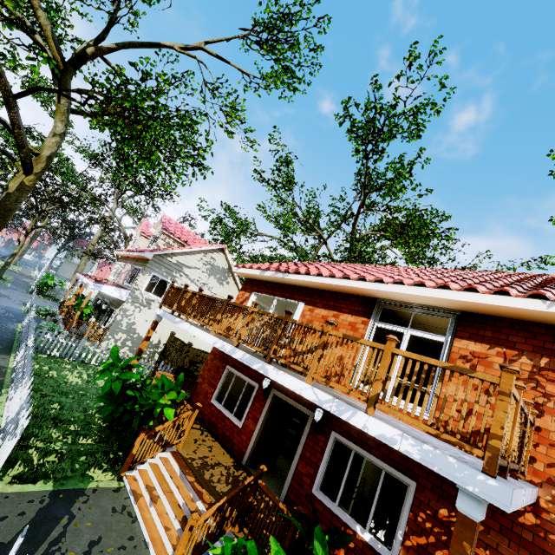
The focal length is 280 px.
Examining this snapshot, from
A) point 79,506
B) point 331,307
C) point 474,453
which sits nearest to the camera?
point 474,453

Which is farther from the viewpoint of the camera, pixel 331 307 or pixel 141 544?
pixel 331 307

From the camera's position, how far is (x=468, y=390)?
310cm

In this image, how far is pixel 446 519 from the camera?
4.83 metres

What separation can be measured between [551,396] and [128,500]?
328 inches

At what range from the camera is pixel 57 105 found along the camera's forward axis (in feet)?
29.7

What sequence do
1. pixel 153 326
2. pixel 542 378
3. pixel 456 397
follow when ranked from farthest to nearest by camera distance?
pixel 153 326 → pixel 542 378 → pixel 456 397

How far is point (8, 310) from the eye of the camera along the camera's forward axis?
16672mm

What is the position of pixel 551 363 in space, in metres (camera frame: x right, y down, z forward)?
(4.81, 1.51, 4.86)

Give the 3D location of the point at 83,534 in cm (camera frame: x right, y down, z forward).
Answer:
(-331, 439, 474)

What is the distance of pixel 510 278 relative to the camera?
7.43m

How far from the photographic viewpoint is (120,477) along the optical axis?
6422 mm

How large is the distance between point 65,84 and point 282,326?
10.5 metres

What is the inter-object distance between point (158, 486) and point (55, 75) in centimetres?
1296

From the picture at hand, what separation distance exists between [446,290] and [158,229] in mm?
18420

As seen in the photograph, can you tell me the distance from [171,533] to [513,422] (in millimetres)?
5953

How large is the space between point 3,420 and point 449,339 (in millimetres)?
10691

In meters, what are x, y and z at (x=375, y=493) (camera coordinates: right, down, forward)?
(2.04, 4.52, 5.80)

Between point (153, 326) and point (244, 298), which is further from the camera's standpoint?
point (244, 298)

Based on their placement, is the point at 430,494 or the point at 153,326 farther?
the point at 153,326

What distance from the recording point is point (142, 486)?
6.20 m

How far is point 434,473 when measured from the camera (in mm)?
5215

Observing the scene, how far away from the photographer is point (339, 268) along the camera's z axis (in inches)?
398
